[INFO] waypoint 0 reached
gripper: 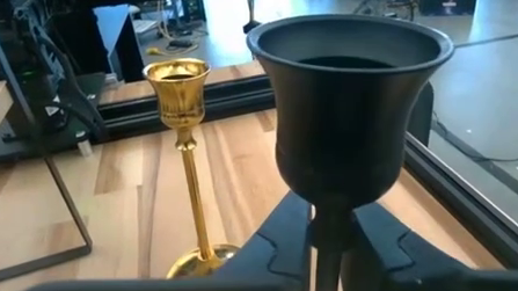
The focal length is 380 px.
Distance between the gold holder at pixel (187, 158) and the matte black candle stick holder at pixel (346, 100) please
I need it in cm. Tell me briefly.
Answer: Estimated: 15.7 centimeters.
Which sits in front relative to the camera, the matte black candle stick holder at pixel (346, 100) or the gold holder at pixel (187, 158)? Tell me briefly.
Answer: That's the matte black candle stick holder.
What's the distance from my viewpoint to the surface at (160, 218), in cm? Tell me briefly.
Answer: I'd say 33.7 centimeters.
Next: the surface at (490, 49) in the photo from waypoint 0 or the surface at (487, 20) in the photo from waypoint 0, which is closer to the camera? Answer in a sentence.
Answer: The surface at (490, 49) in the photo from waypoint 0 is closer.
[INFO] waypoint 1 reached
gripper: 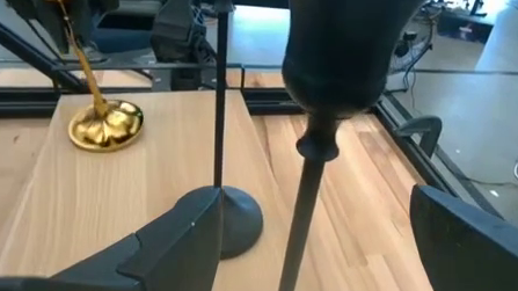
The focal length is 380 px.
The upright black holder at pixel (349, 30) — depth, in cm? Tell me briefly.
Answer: Its depth is about 7.0 centimeters.
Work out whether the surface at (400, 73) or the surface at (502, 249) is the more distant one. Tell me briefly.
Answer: Probably the surface at (400, 73).
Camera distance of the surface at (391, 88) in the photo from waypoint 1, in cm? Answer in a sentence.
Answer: The surface at (391, 88) in the photo from waypoint 1 sits about 275.6 centimeters away.
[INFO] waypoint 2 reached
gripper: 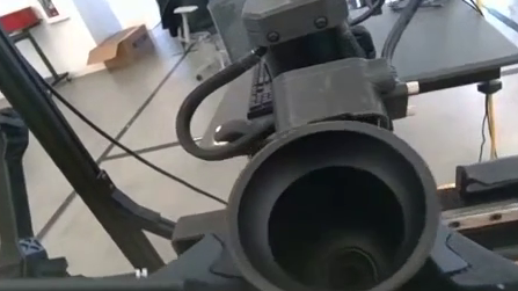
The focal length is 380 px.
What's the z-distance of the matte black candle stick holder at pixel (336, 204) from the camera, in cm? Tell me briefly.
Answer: The depth is 8.9 centimeters.
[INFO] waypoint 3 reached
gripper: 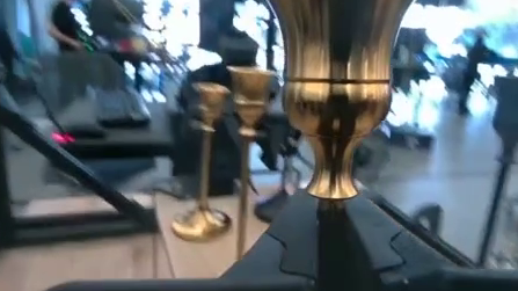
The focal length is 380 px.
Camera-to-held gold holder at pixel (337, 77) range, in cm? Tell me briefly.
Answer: 8.5 centimeters, roughly.
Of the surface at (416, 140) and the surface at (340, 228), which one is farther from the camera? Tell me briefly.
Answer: The surface at (416, 140), by depth.
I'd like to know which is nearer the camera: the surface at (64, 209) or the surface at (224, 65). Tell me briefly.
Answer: The surface at (224, 65), I think.
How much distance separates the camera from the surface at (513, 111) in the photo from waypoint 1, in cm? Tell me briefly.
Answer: I'd say 260.5 centimeters.
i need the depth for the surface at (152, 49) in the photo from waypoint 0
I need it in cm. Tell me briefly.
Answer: The depth is 343.2 centimeters.
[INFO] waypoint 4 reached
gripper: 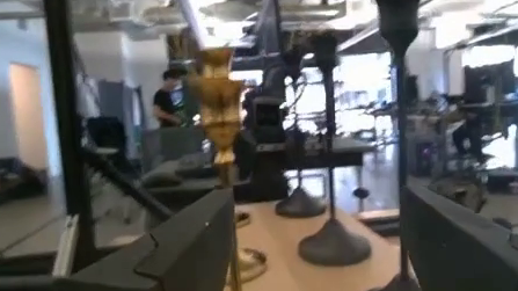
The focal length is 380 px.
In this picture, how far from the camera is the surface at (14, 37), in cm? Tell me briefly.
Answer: It's about 525.9 centimeters away.
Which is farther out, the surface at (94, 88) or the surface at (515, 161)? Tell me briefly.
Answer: The surface at (94, 88) sits farther back.
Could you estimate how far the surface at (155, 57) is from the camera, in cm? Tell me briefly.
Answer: It's about 495.0 centimeters away.
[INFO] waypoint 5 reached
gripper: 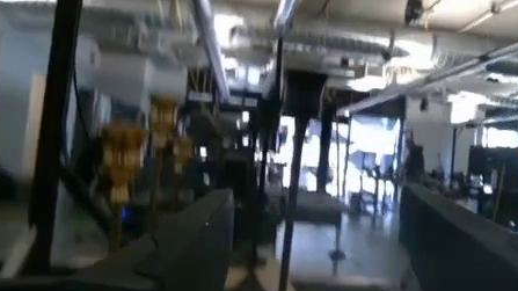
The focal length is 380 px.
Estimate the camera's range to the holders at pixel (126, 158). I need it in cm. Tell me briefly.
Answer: Around 22.8 centimeters.
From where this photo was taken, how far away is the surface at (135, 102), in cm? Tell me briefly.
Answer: 520.2 centimeters or so.
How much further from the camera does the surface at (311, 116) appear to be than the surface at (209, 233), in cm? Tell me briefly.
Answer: Just about 16.2 centimeters.
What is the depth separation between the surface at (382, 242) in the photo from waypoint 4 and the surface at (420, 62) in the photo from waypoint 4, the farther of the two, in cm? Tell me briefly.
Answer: It's 469.6 centimeters deeper.
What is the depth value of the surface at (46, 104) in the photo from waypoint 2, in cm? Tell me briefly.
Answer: 47.7 centimeters from the camera.
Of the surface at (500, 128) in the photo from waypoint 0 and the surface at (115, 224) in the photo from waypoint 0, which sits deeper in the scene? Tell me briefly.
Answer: Probably the surface at (500, 128) in the photo from waypoint 0.
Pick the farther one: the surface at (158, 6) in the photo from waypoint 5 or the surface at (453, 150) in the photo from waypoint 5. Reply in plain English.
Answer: The surface at (453, 150) in the photo from waypoint 5, by depth.
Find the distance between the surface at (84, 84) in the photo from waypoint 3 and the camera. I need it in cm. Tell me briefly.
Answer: I'd say 232.3 centimeters.
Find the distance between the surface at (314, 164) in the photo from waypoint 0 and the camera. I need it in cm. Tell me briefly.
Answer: The depth is 7.8 centimeters.
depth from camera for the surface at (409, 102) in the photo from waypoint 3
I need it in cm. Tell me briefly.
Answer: Maybe 483.5 centimeters.
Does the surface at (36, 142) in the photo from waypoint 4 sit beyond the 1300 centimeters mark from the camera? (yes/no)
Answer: no
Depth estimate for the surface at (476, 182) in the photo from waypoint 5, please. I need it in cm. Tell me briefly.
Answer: The depth is 448.2 centimeters.
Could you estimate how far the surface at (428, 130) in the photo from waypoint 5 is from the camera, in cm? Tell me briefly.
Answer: Roughly 512.3 centimeters.
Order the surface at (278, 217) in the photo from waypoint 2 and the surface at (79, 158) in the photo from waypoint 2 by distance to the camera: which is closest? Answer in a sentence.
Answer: The closer one is the surface at (278, 217) in the photo from waypoint 2.
